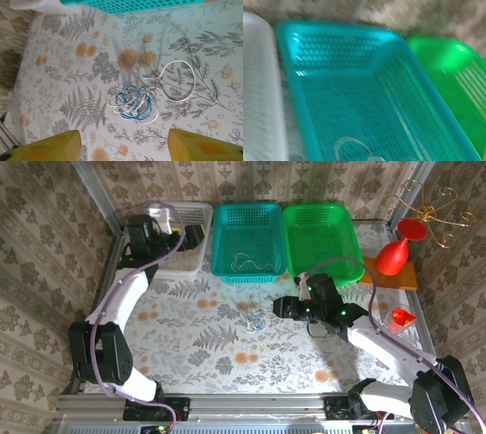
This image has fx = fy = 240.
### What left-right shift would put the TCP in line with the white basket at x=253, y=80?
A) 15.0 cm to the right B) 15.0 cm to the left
B

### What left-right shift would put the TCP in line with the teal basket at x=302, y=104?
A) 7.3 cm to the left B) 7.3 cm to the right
A

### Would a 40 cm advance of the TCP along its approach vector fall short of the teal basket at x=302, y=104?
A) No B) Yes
A

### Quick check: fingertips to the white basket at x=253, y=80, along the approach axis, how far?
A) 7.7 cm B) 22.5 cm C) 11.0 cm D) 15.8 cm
B

